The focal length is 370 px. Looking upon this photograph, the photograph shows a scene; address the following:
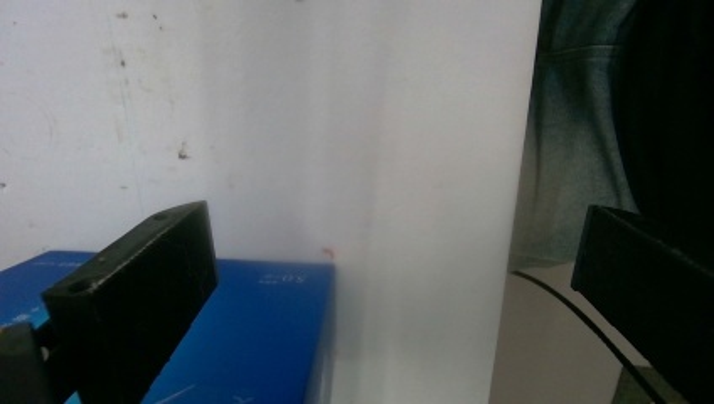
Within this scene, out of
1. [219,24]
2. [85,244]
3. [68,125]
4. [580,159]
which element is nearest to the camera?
[219,24]

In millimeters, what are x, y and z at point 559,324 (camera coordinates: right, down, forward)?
(563, 338, 1009)

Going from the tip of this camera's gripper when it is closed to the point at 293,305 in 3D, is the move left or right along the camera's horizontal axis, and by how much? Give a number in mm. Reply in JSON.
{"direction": "left", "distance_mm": 51}

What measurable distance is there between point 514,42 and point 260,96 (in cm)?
18.1

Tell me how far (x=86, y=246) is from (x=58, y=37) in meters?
0.162

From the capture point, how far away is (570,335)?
102.1cm

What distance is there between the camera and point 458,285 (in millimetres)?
300

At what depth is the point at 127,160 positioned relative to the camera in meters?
0.283

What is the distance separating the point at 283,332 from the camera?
8.42 inches

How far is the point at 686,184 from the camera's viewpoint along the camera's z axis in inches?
12.00

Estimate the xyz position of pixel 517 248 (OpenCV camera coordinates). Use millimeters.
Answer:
(172, 49, 392)

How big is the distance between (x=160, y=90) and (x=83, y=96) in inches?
2.38

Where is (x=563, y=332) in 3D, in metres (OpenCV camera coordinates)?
(0.578, 0.365, 1.019)

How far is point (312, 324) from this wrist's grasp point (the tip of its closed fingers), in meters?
0.132

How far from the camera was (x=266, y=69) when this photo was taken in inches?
10.21

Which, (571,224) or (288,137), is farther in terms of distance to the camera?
(571,224)

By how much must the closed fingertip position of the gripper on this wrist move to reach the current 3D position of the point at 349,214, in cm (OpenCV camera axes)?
(-1.6, 0.2, 17.3)

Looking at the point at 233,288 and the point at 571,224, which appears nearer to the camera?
the point at 233,288

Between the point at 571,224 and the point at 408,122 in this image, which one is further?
the point at 571,224

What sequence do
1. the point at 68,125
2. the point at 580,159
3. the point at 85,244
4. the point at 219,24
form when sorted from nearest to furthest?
the point at 219,24 → the point at 68,125 → the point at 85,244 → the point at 580,159

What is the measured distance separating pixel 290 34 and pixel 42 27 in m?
0.177

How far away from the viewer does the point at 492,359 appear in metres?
0.319

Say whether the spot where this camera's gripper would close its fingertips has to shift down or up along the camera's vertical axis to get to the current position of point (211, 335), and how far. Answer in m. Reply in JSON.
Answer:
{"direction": "down", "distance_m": 0.069}

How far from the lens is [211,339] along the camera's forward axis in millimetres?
206

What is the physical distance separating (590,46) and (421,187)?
228 millimetres

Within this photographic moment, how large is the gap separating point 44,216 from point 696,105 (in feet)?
1.741

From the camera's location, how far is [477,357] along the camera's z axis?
318 millimetres
